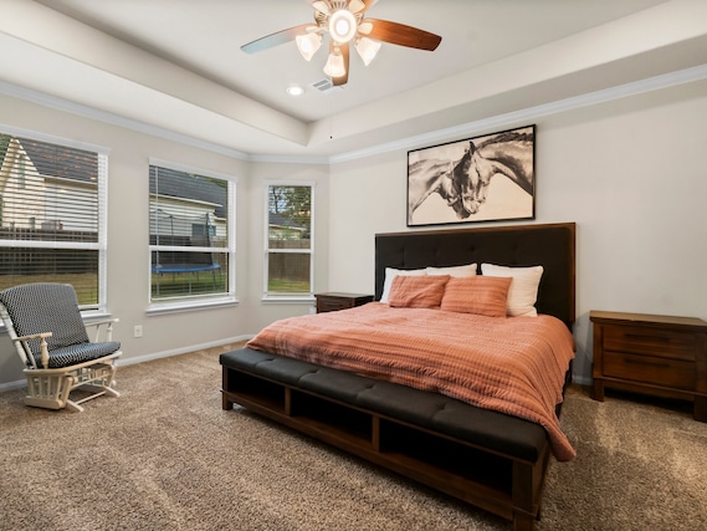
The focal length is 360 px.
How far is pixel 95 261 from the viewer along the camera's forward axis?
139 inches

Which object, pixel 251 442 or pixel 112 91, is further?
pixel 112 91

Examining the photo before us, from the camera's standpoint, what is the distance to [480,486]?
5.15ft

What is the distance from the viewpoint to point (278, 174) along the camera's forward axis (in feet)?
16.4

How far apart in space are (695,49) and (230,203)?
4.63 m

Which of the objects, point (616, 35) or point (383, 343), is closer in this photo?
point (383, 343)

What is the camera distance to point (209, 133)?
13.4 ft

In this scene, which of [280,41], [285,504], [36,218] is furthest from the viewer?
[36,218]

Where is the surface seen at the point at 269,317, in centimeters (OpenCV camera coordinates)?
(-119, 73, 501)

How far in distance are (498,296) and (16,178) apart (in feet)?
14.2

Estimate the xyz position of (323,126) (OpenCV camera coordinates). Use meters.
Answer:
(-0.37, -1.70, 4.38)

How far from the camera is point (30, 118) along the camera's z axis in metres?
3.03

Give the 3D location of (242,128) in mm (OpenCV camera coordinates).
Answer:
(-1213, -1495, 3886)

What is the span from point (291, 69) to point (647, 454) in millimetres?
3771

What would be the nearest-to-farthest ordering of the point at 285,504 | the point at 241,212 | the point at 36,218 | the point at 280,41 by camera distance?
the point at 285,504 → the point at 280,41 → the point at 36,218 → the point at 241,212

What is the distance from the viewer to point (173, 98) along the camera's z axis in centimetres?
314

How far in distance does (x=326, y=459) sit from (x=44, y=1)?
11.2 feet

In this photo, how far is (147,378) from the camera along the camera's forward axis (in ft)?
10.8

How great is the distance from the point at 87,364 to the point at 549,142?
4405 mm

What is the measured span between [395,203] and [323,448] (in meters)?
3.10

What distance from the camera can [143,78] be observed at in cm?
289

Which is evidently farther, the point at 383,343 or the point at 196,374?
the point at 196,374

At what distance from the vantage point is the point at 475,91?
3.29m
